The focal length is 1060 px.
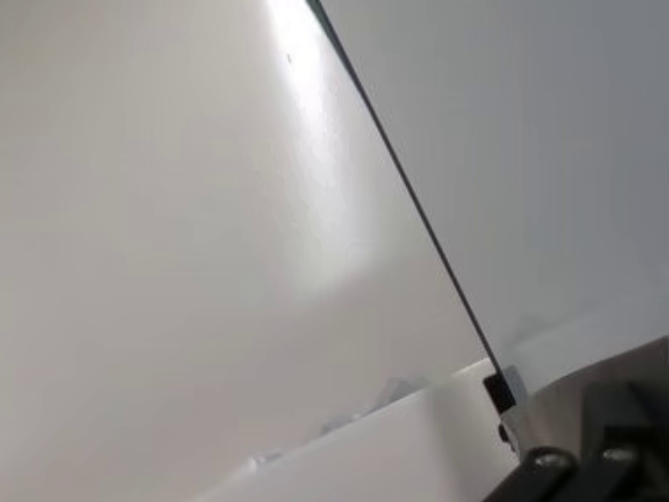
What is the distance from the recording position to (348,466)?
1067 mm

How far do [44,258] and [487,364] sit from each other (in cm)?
66.0

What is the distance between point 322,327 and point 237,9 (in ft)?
1.684

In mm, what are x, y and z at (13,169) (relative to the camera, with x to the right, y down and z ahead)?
(-449, -114, 1507)

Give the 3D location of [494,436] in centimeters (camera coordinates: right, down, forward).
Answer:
(15.7, 18.2, 104.3)

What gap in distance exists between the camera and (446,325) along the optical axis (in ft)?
4.228

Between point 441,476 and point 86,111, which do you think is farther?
point 86,111

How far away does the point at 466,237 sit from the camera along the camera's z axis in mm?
856

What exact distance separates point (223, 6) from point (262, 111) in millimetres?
194

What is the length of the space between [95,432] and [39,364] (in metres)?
0.126

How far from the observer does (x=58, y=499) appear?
129.8 cm

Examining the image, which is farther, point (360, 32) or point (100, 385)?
point (100, 385)

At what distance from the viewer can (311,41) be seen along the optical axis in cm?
149.8

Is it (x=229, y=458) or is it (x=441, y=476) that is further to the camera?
(x=229, y=458)

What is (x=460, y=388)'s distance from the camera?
3.517 ft

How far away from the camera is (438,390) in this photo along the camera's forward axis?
1.079 meters

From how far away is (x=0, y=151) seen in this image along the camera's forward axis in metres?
1.522

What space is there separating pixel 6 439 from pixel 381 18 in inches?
32.12

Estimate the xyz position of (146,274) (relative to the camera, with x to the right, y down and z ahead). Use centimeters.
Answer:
(-24.5, 3.1, 139.9)

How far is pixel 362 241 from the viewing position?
4.452 feet

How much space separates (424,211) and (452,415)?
0.239m
